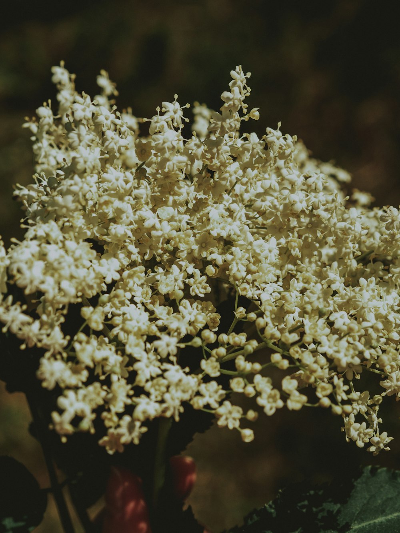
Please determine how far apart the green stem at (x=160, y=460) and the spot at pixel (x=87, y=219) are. 66 mm
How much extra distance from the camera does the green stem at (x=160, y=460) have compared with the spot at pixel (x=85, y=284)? 28 mm
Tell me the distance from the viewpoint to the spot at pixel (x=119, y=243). 169 mm
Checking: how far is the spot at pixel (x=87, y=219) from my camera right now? 170 mm
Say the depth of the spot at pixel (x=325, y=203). 176 mm
